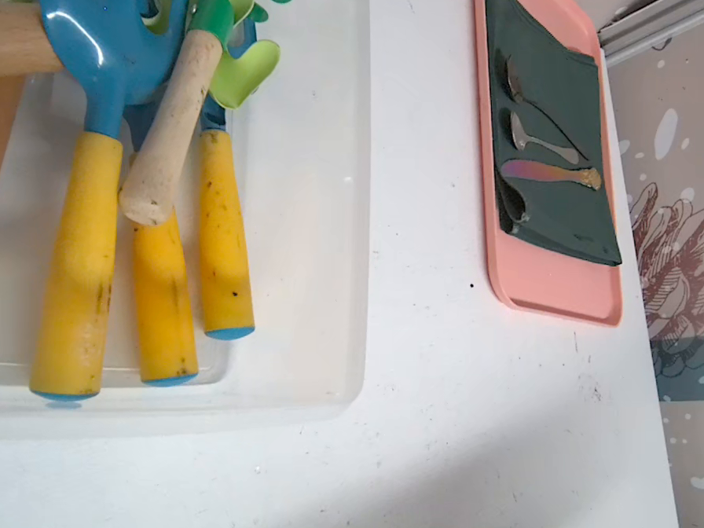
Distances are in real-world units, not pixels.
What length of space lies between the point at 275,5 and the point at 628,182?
2.123ft

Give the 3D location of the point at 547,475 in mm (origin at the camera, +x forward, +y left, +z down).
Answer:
(476, -186, 188)

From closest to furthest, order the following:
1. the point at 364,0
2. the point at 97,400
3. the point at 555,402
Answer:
1. the point at 97,400
2. the point at 364,0
3. the point at 555,402

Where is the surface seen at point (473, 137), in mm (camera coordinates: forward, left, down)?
(491, -113, -107)

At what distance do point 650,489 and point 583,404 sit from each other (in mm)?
192

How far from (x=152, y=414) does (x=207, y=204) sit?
10.1cm

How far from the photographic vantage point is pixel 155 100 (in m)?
0.258

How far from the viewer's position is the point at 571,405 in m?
0.527

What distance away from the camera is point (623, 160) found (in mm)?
805

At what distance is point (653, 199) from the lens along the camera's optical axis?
77.2 centimetres

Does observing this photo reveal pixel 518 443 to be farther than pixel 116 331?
Yes

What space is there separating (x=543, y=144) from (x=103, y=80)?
0.455 metres

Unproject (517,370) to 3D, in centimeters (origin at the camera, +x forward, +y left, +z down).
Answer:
(47.1, -15.3, 9.2)

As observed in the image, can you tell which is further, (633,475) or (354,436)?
(633,475)

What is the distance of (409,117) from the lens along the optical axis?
1.424ft

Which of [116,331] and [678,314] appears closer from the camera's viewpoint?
[116,331]

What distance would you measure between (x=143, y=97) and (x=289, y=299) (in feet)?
0.417

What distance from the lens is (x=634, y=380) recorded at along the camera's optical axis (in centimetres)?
64.2

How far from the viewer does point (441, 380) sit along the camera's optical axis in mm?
399

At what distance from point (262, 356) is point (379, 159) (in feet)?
0.561

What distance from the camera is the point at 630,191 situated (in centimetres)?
79.7

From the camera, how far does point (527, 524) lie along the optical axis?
0.441m

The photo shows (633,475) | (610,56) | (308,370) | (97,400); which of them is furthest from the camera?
(610,56)
